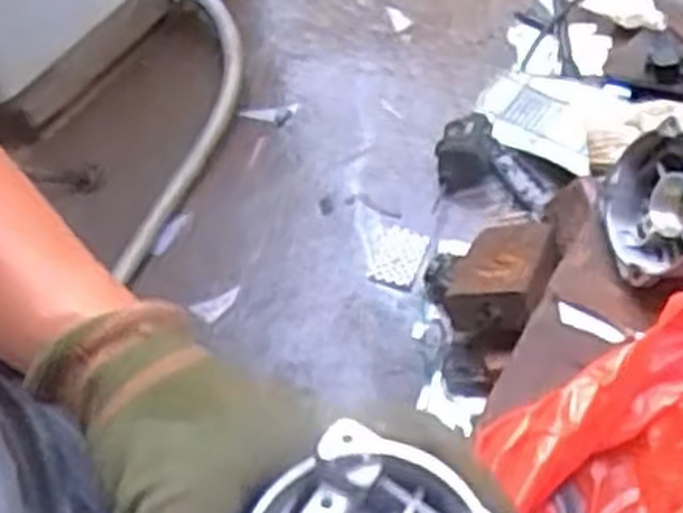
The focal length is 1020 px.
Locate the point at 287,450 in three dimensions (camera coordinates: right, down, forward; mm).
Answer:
(-17, 65, 364)

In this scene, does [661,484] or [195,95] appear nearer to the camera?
[661,484]

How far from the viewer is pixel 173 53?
1.84 metres

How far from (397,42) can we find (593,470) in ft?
4.52

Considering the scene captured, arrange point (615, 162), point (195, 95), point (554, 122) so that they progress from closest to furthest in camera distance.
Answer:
point (615, 162) → point (554, 122) → point (195, 95)

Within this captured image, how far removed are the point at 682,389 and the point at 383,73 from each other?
4.335ft

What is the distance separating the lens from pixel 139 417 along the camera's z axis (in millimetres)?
373

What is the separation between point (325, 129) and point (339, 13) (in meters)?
0.27

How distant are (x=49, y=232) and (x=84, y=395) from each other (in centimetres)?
7.6

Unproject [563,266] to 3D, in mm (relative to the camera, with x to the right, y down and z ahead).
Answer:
(137, 7, 621)

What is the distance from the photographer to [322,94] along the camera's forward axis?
1796mm

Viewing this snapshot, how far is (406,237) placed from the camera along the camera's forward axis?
160.4 centimetres

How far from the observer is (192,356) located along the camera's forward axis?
0.39 m

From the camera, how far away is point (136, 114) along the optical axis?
1.74m

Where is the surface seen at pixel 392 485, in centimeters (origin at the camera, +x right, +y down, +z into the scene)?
(1.9, 8.1, 37.3)

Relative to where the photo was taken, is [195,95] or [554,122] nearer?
[554,122]

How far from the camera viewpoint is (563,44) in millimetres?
1761

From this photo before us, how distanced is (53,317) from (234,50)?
155.8cm

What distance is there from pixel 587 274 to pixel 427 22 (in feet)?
4.30

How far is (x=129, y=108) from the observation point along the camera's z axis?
1743 mm

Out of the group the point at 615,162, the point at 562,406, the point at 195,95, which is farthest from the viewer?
the point at 195,95

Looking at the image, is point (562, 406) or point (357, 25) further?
point (357, 25)

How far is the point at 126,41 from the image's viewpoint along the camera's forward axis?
1.83 m
